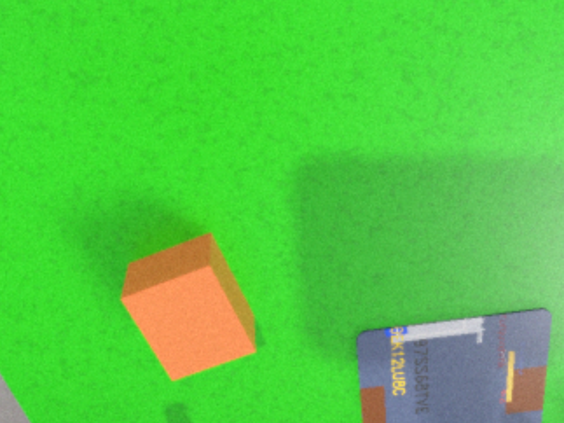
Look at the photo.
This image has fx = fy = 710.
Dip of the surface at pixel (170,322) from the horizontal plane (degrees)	0 degrees
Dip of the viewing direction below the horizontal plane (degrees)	61 degrees
